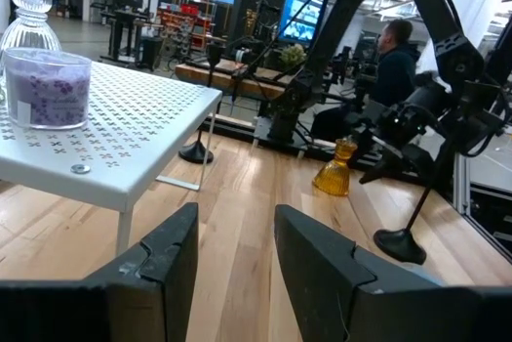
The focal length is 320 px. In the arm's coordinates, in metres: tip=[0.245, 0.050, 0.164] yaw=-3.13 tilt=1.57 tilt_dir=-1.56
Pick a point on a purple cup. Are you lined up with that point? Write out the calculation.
Purple cup: pixel (46, 85)
Spot straight below the gripper: below the image
Gap right in the image ≈ -0.121 m
Gap up in the image ≈ 0.104 m
Image right, in the arm's axes = (cos(yaw), sin(yaw)) = (cos(-3.13), sin(-3.13)) = (-1.000, -0.012)
Image up, in the arm's axes = (-sin(yaw), cos(yaw)) = (0.012, -1.000)
Move = gap right × image right + gap up × image up = -0.121 × (-1.000, -0.012) + 0.104 × (0.012, -1.000) = (0.122, -0.103) m
Goal = tip + move = (0.245, 0.050) + (0.122, -0.103) = (0.367, -0.053) m
Length of the move = √(0.122² + (-0.103)²) = 0.160 m
Lined up (within 0.02 m)? 0.160 ≥ 0.02, so no
